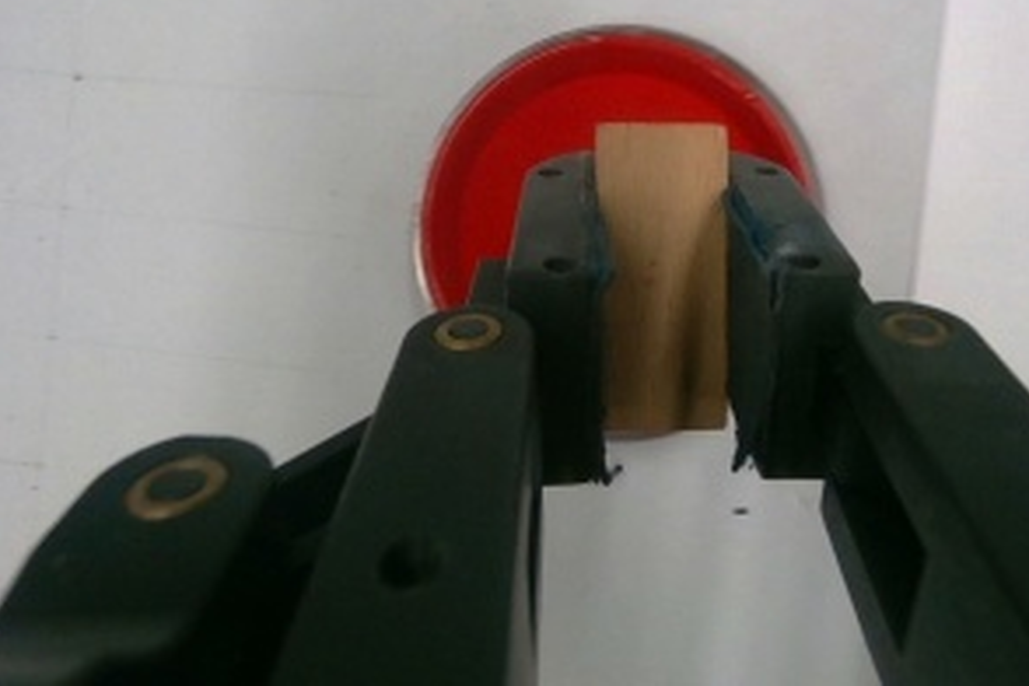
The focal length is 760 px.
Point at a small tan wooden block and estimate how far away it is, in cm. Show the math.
Position in the image: (659, 162)
Edge pixels: (661, 127), (661, 428)
Apparent size = 428 − 127 = 301 px
True size ≈ 3.9 cm
Depth = focal length × true size ÷ apparent size = 760 × 3.9 ÷ 301 = 9.8 cm
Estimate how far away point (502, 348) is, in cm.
7.3
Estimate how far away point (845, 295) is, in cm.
7.9
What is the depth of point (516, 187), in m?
0.149
